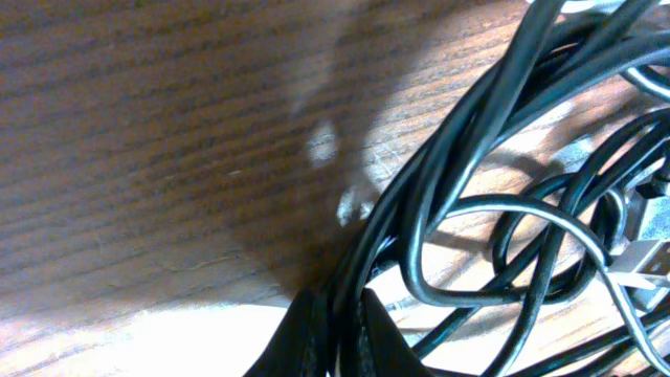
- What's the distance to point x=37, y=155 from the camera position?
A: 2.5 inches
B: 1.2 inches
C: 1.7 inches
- A
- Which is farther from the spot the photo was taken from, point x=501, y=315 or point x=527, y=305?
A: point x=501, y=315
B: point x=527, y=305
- A
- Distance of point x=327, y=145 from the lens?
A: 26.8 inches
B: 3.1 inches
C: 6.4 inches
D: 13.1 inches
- B
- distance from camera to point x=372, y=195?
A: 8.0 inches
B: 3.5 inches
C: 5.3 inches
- B
